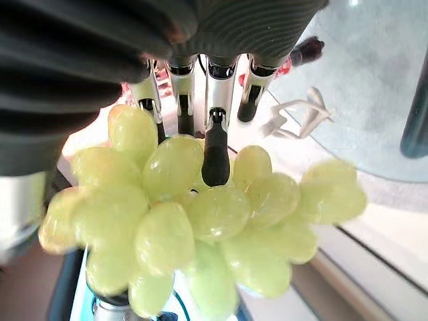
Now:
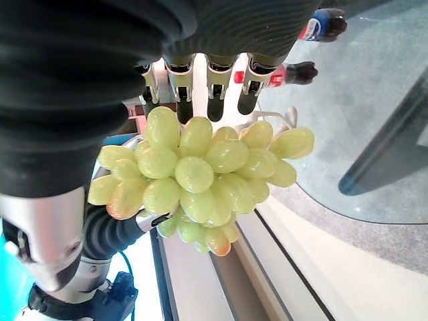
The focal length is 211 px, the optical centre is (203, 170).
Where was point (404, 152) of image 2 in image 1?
out of view
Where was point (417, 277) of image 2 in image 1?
out of view
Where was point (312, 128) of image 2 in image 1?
[344, 104]
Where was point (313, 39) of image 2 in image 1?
hidden
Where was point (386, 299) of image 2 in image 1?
out of view
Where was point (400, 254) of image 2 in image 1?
out of view
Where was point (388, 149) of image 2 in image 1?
out of view
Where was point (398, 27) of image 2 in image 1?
out of view
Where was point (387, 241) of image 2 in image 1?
out of view
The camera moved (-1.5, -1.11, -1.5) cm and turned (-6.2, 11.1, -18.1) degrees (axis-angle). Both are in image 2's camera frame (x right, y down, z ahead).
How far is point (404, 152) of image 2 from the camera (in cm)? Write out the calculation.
In image 1: out of view, so can't triangulate
Estimated depth ≈ 43.4 cm
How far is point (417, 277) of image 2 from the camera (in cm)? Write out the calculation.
In image 1: out of view, so can't triangulate
Estimated depth ≈ 78.9 cm
